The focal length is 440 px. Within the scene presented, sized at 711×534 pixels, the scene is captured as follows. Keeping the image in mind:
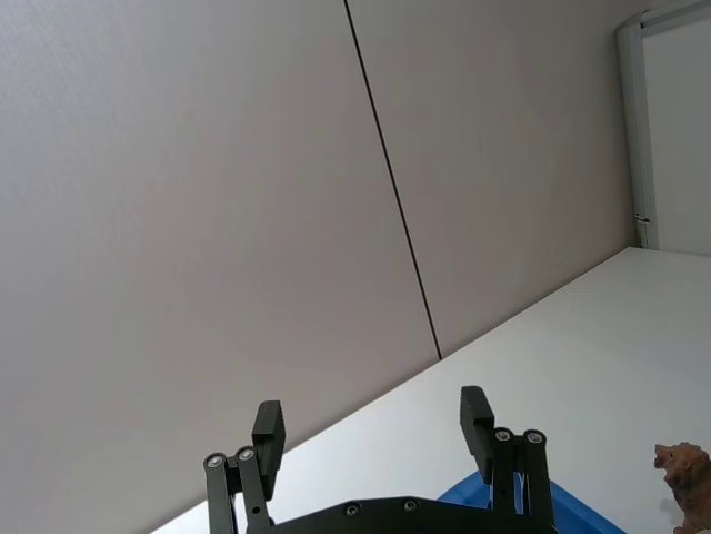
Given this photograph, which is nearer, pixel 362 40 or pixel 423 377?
pixel 362 40

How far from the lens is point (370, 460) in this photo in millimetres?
467

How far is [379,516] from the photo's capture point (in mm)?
127

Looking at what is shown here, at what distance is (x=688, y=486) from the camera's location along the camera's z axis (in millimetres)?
290

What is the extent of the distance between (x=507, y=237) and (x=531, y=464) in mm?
519

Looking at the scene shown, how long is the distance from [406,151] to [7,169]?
1.295 feet

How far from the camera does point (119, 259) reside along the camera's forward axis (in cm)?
41.0

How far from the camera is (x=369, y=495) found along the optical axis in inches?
16.71

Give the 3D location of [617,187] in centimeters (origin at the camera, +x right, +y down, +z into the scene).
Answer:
(43.5, -12.3, 72.8)

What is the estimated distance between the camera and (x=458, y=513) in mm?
127

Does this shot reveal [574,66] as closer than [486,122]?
No

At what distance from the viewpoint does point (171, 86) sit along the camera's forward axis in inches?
16.05

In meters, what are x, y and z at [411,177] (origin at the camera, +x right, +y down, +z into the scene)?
(0.067, -0.103, 0.543)

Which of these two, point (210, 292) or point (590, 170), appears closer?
point (210, 292)

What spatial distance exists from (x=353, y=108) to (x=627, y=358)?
428 millimetres

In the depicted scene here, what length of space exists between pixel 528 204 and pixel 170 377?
52.4cm

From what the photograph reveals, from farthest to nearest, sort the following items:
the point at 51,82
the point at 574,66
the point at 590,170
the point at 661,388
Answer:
the point at 590,170 → the point at 574,66 → the point at 661,388 → the point at 51,82

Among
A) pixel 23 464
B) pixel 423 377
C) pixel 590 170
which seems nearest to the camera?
pixel 23 464

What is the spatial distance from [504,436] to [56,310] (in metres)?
0.402

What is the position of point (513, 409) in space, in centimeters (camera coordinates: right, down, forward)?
(17.2, 16.4, 47.8)

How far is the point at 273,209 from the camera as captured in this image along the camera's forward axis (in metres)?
0.470

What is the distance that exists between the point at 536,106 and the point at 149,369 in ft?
1.950

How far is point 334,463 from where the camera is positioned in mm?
477
